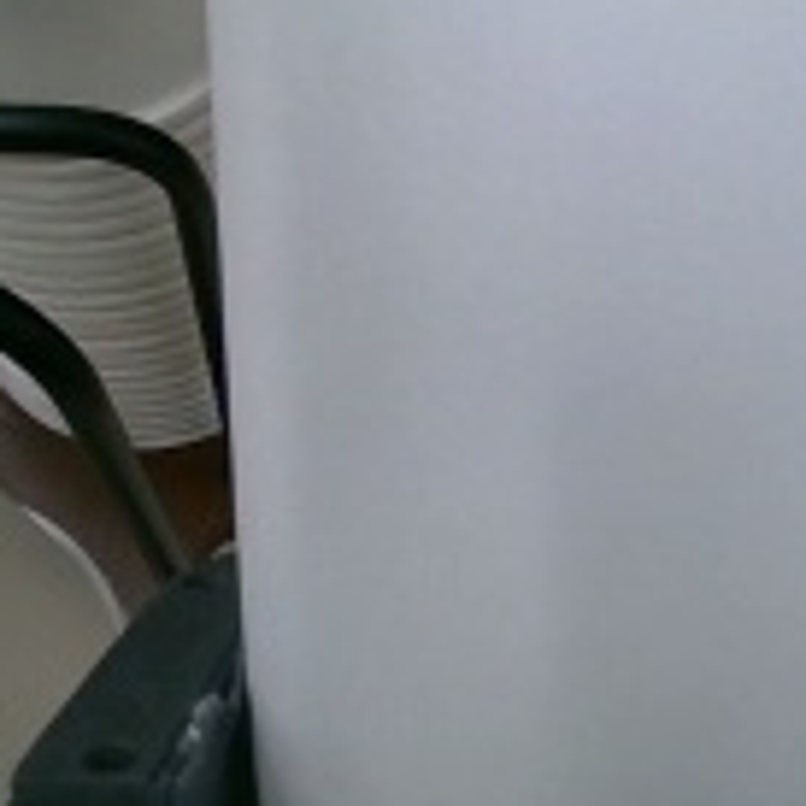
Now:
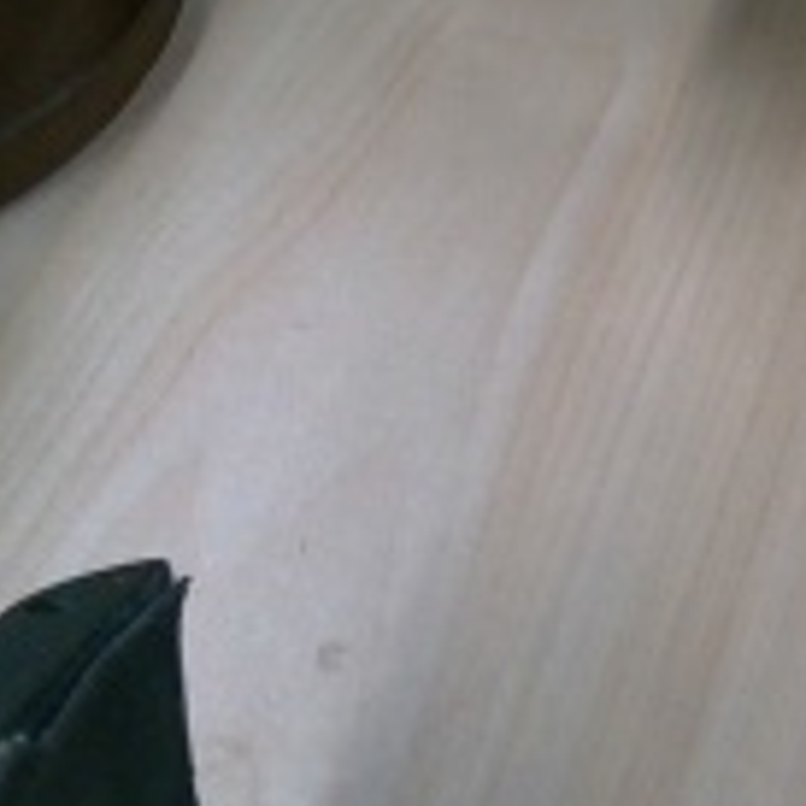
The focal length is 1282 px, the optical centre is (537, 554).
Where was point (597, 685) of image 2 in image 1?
out of view
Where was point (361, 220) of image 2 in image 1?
out of view
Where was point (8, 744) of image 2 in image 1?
on the gripper
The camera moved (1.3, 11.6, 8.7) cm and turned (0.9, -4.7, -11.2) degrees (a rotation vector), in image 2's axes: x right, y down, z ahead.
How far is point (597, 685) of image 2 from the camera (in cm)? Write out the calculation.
Same point in image 1: out of view, so can't triangulate
Depth by eye ≈ 15.4 cm
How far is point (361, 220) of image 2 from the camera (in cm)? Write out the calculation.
Same point in image 1: out of view, so can't triangulate
Depth by eye ≈ 17.5 cm
